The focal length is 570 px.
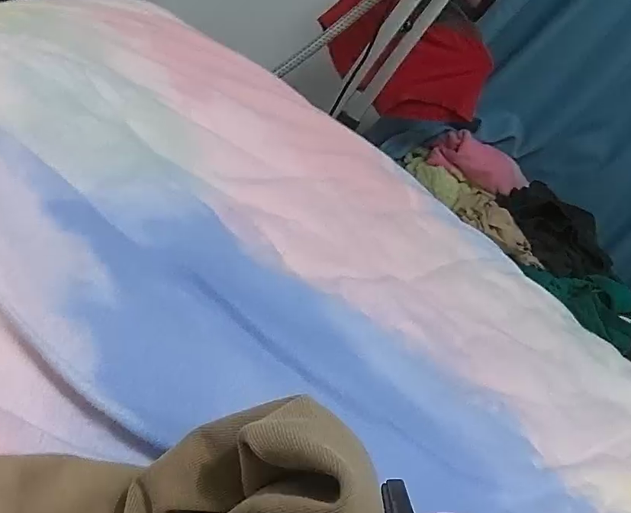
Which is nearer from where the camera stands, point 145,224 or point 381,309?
point 145,224

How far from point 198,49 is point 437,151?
97.5cm

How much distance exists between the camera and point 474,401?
0.345 m

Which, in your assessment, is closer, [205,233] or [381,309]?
[205,233]

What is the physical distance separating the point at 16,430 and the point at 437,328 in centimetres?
30.1

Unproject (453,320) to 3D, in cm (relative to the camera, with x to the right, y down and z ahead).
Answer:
(10.6, 4.8, 42.8)

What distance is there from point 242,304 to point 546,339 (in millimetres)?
360

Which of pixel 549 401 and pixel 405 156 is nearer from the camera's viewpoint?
pixel 549 401

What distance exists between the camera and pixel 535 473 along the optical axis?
0.318m

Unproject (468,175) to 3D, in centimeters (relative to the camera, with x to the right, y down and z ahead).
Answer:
(38.1, -21.1, 139.5)

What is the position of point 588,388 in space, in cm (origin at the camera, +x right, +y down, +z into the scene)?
(26.5, 12.2, 49.4)

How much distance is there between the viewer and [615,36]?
139.1cm

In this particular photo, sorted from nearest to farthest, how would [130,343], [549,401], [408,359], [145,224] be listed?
1. [130,343]
2. [145,224]
3. [408,359]
4. [549,401]

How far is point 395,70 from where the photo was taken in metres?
1.266

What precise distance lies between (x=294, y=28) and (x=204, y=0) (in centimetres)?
29.7

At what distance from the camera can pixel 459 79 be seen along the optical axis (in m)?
1.264

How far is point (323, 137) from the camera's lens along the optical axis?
552 millimetres

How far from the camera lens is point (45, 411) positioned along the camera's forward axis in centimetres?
16.8

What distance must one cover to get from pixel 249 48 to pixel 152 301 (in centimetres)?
155.7

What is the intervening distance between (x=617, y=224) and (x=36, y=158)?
1.735 meters

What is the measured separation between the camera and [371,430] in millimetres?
258

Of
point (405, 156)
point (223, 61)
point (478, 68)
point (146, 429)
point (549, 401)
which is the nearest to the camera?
point (146, 429)

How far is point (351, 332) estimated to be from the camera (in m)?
0.323
